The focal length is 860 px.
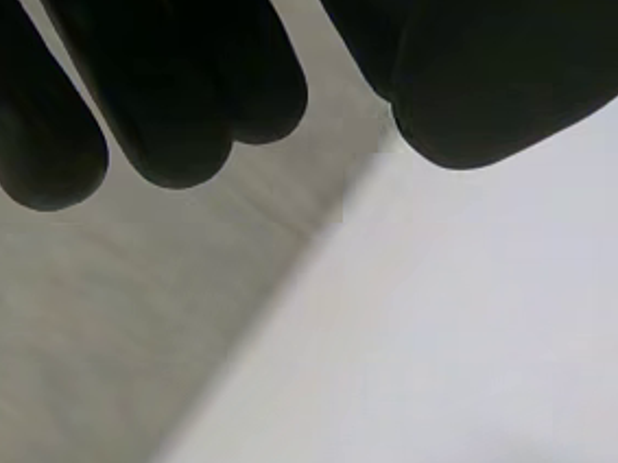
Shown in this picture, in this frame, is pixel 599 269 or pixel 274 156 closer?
pixel 599 269

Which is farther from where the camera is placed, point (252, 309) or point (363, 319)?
point (252, 309)

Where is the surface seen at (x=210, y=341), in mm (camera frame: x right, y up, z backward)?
(-75, -83, -653)

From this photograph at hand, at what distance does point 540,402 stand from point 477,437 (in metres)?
0.035

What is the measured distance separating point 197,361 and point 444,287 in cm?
23.2

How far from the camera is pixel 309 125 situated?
68.6 centimetres

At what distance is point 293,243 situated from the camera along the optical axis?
681mm

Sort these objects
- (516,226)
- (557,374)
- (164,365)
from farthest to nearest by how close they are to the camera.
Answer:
(164,365)
(516,226)
(557,374)

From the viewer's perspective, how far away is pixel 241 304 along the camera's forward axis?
26.09 inches

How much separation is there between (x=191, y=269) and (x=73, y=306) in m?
0.091

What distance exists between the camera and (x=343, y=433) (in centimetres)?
47.9

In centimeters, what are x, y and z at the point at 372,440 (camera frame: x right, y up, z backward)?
(3.3, -10.9, -45.6)

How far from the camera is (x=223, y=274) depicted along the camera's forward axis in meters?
0.657

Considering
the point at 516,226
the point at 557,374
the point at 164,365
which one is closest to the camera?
the point at 557,374

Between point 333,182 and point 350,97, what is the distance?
72mm

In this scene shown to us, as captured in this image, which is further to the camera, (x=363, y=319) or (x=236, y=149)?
(x=236, y=149)

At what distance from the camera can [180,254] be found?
64.3cm

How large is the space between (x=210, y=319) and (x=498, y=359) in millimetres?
287

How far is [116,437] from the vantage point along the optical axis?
2.047 ft

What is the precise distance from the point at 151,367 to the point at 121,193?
131 mm

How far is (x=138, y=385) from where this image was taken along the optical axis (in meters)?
0.630

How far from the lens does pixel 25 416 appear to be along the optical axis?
0.597 m

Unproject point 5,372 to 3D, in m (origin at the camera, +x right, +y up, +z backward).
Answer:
(-0.211, -0.098, -0.592)
